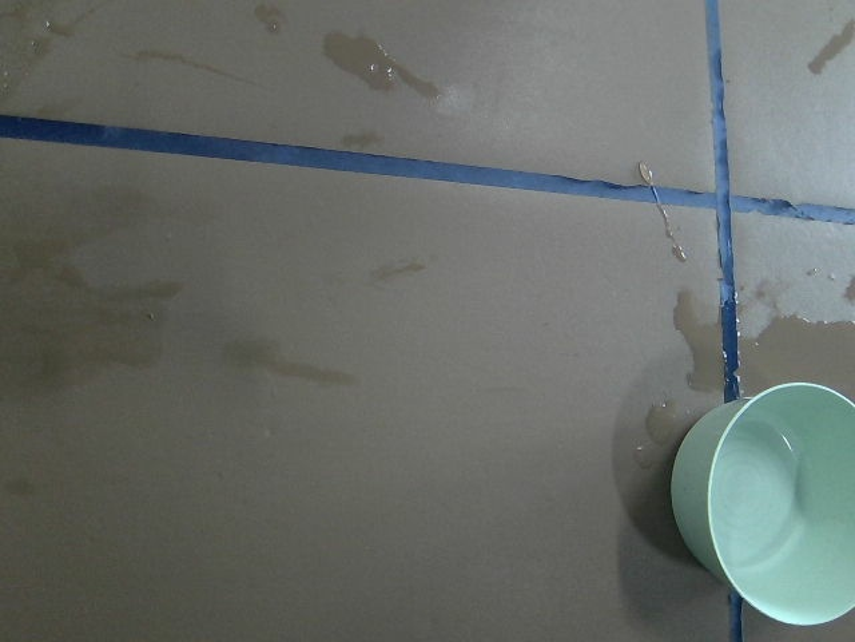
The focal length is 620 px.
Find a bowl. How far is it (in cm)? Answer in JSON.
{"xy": [764, 467], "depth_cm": 35.4}
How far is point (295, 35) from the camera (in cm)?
31.3
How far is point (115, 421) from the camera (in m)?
0.273
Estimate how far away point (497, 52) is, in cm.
34.2
